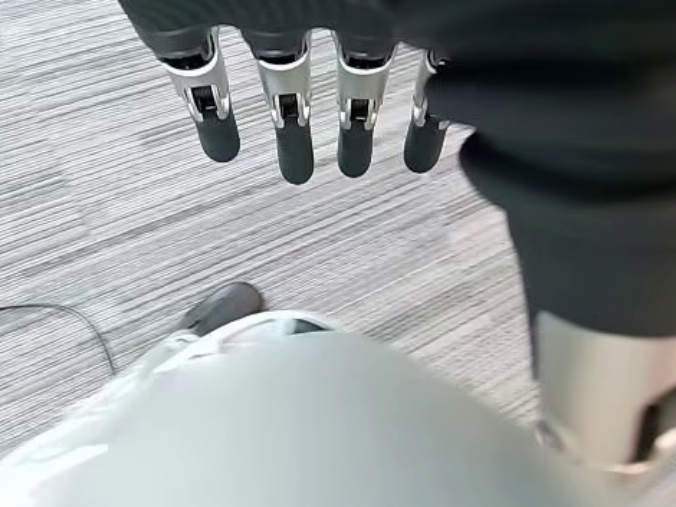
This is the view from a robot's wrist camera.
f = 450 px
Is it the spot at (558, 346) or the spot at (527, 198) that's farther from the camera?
The spot at (558, 346) is further away.

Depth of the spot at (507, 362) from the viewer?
Roughly 633 millimeters from the viewpoint.

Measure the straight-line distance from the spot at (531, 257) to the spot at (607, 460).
Looks like 53 millimeters.

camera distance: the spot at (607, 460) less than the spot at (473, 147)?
no

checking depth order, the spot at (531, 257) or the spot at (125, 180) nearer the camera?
It's the spot at (531, 257).

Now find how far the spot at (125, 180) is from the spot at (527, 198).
The distance is about 626 millimeters.

